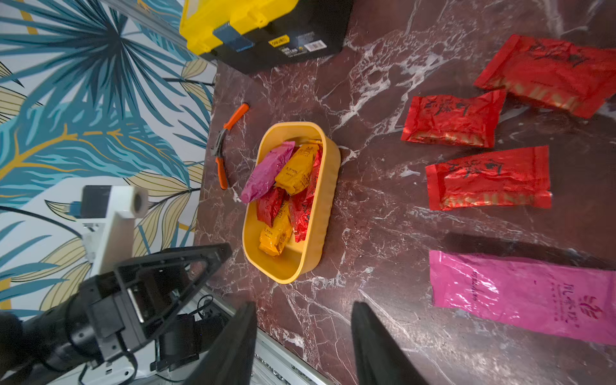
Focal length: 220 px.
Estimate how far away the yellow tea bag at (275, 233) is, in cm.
40.3
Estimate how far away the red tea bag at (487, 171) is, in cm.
21.2
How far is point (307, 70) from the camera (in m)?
0.456
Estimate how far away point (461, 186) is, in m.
0.236
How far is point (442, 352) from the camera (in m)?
0.250
